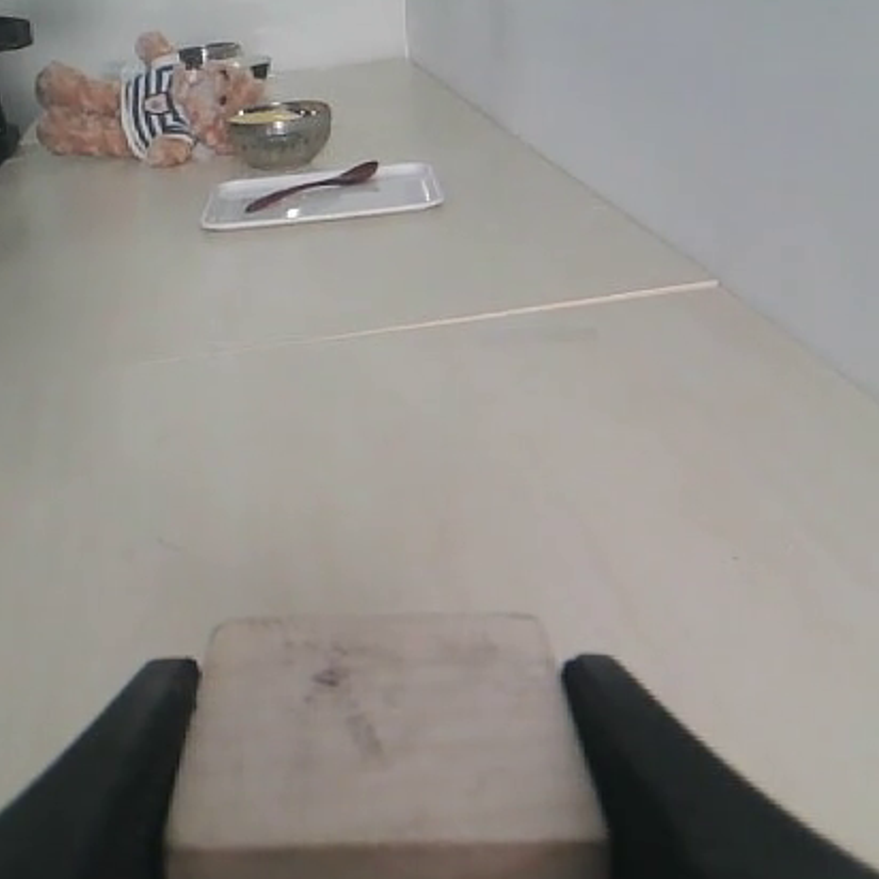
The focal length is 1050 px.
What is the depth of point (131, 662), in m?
0.50
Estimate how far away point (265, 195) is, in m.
1.25
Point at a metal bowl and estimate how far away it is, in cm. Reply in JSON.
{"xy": [282, 131], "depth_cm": 138.4}
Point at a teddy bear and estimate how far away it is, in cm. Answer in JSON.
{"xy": [148, 105], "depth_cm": 152.2}
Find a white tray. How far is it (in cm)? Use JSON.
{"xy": [325, 193], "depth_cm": 122.4}
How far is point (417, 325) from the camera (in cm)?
84.1
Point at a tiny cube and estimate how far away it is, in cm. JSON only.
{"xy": [382, 762], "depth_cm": 9.4}
